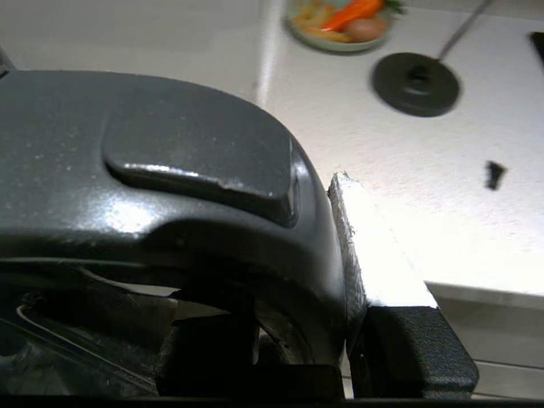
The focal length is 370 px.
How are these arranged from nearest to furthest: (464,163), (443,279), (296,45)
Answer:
(443,279) → (464,163) → (296,45)

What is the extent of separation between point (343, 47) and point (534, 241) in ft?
1.342

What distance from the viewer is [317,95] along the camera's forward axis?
0.587 m

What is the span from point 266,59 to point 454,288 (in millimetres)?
455

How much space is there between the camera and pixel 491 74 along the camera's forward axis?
2.123 feet

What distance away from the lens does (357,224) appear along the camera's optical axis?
0.102m

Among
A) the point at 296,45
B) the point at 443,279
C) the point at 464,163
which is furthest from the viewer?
the point at 296,45

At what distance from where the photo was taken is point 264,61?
24.60 inches

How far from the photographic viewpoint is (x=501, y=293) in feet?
1.366

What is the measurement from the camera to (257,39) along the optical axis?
0.657m

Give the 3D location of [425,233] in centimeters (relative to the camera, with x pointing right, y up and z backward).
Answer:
(18.7, -3.6, -45.4)

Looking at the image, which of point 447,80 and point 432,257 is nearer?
point 432,257

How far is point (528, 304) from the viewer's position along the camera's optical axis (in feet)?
1.372

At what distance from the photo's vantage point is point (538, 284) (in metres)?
0.425

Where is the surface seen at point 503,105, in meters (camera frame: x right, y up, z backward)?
(0.371, 0.158, -0.601)

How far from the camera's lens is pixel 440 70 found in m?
0.634

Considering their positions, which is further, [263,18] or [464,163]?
[263,18]

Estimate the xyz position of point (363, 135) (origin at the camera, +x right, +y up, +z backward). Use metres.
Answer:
(0.133, 0.099, -0.543)

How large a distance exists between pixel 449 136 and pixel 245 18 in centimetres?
39.0

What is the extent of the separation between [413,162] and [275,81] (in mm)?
250

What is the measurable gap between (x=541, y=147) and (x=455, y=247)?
24.5 cm

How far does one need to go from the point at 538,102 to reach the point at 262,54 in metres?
0.459
